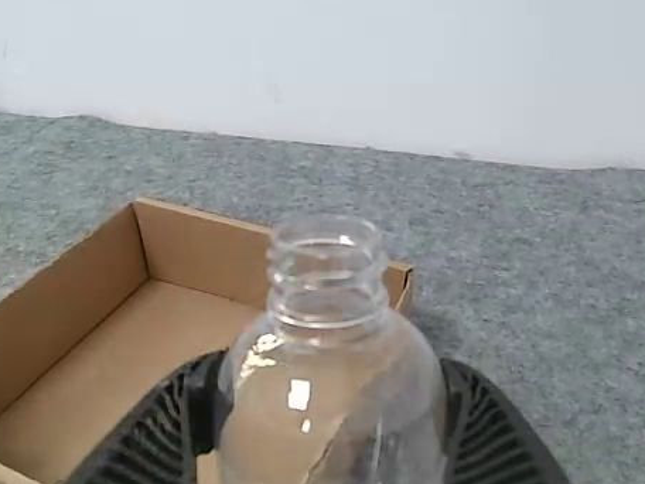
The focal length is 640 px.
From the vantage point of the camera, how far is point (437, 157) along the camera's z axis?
47.3 cm

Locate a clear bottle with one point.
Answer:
[328, 398]

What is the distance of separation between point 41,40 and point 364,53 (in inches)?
9.99

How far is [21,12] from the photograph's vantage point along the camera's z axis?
49.2 cm

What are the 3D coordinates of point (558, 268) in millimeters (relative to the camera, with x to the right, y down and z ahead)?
(135, 15, 360)

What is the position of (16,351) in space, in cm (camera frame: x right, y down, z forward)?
(-14.4, 5.2, 31.0)

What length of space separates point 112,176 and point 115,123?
8.1 cm

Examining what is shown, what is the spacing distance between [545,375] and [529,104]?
0.22m

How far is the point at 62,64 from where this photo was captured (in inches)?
20.40

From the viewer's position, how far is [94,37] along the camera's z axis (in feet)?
1.61

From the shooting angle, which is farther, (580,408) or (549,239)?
(549,239)

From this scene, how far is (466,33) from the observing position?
1.362ft

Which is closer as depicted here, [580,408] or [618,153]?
[580,408]

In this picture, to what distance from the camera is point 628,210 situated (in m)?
0.40

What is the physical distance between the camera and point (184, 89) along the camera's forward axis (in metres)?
0.50

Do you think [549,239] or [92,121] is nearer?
[549,239]

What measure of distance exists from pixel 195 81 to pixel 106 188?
104mm

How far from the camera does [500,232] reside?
395 millimetres
